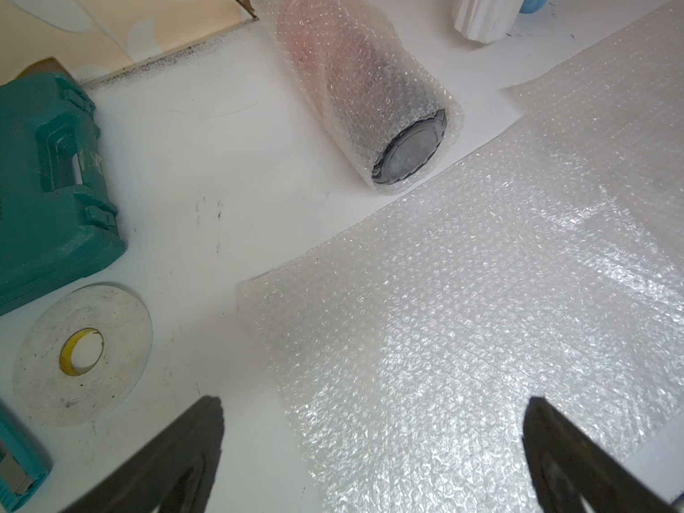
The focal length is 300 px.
Operator: right or left: gripper position relative to the vase at <409, 158> in the photo?
Robot: left
Operator: Imagine sliding the bubble wrap at <353, 78> to where the vase at <409, 158> is: how far left/right, up/down and forward/back does it go, by the camera's axes? In centimetres, please.
Robot: 5.8 centimeters to the right, 6.8 centimeters down, 2.3 centimeters forward
